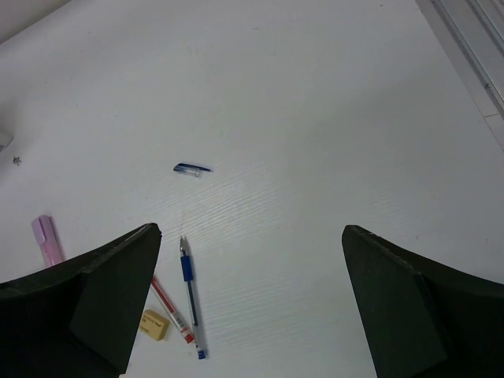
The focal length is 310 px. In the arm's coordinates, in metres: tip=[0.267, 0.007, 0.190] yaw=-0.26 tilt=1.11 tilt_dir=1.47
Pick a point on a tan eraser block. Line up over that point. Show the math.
Tan eraser block: pixel (153, 323)
Where the gripper would land: (308, 246)
Offset right in the image ≈ -0.179 m
Offset up in the image ≈ -0.084 m
Image right, in the arm's axes = (cos(yaw), sin(yaw)) = (cos(-0.26), sin(-0.26)) = (0.966, -0.257)
Image up, in the arm's axes = (-sin(yaw), cos(yaw)) = (0.257, 0.966)
Move = offset right × image right + offset up × image up = -0.179 × (0.966, -0.257) + (-0.084) × (0.257, 0.966) = (-0.195, -0.035) m
Goal = tip + move = (0.267, 0.007) + (-0.195, -0.035) = (0.072, -0.028) m
Distance to move = √((-0.195)² + (-0.035)²) = 0.198 m
Lined up before the move (within 0.02 m)? 0.198 ≥ 0.02, so no
